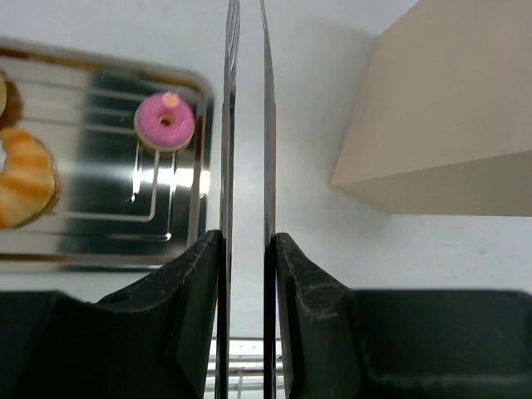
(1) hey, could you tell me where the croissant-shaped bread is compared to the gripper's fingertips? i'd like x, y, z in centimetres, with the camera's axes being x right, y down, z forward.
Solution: -23.8, -4.4, 18.7
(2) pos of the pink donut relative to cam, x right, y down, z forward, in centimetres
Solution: -11.4, -10.2, 38.7
